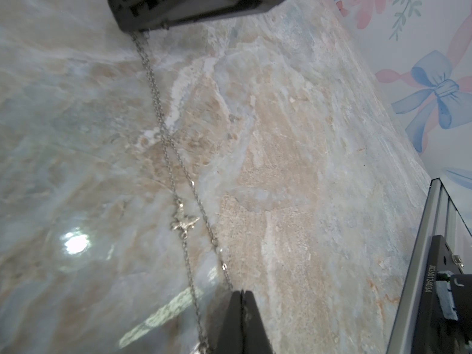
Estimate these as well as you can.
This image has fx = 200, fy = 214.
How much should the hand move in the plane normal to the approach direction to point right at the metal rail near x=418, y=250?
right: 0.214 m; down: 0.091 m
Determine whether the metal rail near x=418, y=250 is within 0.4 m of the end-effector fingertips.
yes
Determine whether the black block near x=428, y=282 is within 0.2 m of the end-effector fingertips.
no
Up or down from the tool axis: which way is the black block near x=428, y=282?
down
